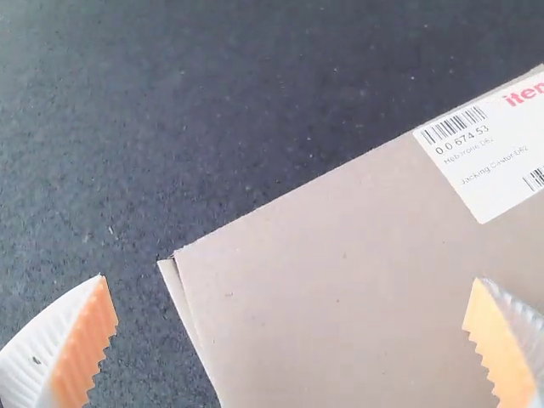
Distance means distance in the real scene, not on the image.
(1) Could you work out the distance between pixel (x=104, y=82) and pixel (x=139, y=201)?
Solution: 10.2 cm.
(2) Determine the distance from pixel (x=235, y=179) to pixel (x=434, y=204).
Solution: 13.4 cm.
(3) Which sits further from the lens, pixel (x=235, y=179) or pixel (x=140, y=41)?
Solution: Pixel (x=140, y=41).
(4) Estimate how far from the lens pixel (x=139, y=201) is.
Solution: 26.4 cm.
(5) Estimate the camera's range to pixel (x=14, y=218).
Solution: 27.7 cm.
